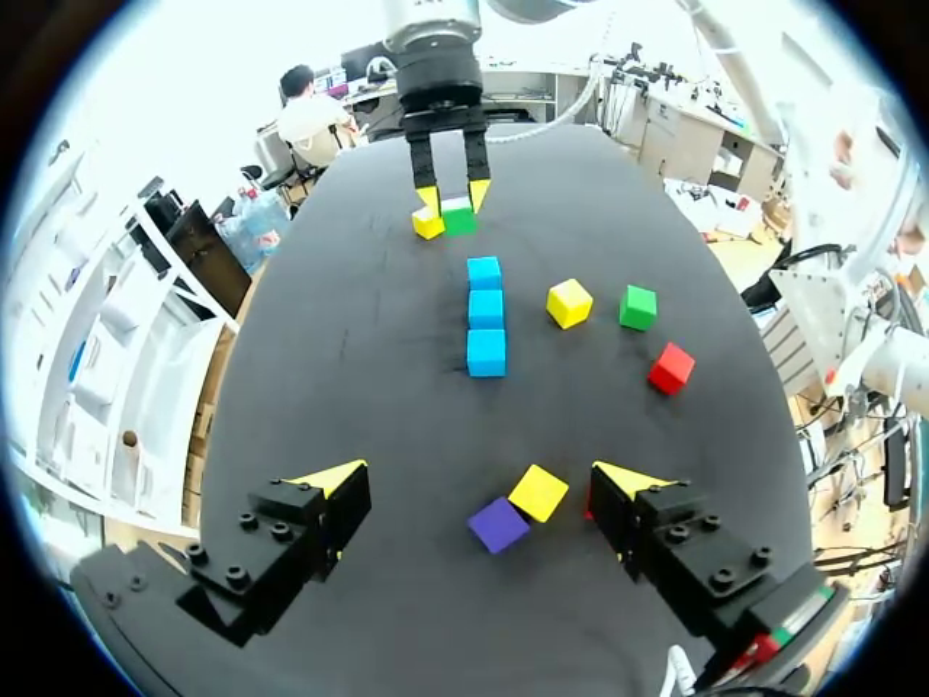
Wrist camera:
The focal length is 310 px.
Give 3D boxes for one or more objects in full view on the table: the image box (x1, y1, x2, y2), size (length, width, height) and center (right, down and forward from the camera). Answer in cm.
red cube: [649, 343, 695, 395], [3.4, 3.3, 3.0], [18.2, 2.1, 22.9] cm
blue cube: [467, 330, 507, 378], [3.1, 3.0, 2.9], [2.0, 0.7, 25.8] cm
yellow cube: [546, 279, 594, 330], [3.4, 3.4, 3.0], [9.7, -3.9, 27.6] cm
blue cube: [467, 257, 502, 290], [3.1, 2.9, 2.9], [2.1, -6.8, 30.5] cm

